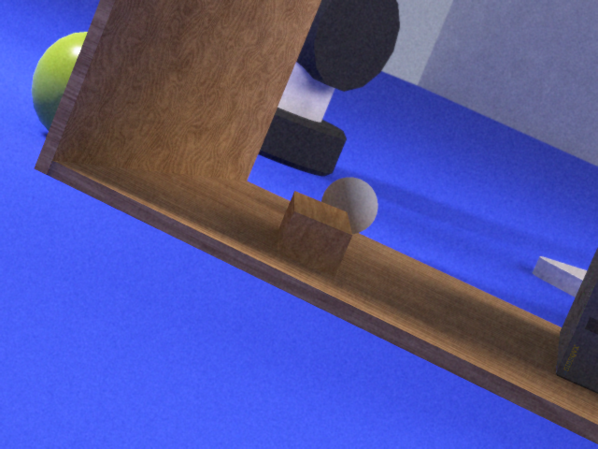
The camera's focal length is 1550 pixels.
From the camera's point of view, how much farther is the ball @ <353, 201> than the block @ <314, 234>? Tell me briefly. About 13.3 cm further away.
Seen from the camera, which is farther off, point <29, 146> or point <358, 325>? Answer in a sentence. I think point <29, 146>.
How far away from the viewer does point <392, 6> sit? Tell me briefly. About 111.2 cm.
